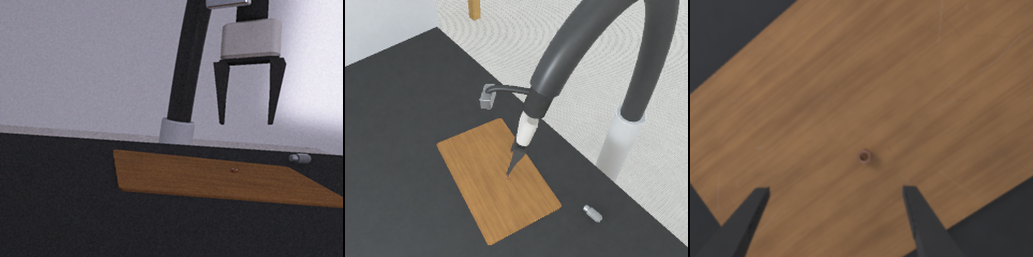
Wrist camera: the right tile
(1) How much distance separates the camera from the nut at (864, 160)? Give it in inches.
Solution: Approximately 9.6 inches.
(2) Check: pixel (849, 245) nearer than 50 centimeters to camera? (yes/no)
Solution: Yes.
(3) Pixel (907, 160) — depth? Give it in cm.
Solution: Pixel (907, 160) sits about 24.4 centimeters away.
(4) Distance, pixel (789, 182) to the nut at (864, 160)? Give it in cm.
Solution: Close to 6.5 centimeters.
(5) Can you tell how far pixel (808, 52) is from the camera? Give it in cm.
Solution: Around 24.7 centimeters.
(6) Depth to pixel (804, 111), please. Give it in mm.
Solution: That's 253 millimeters.
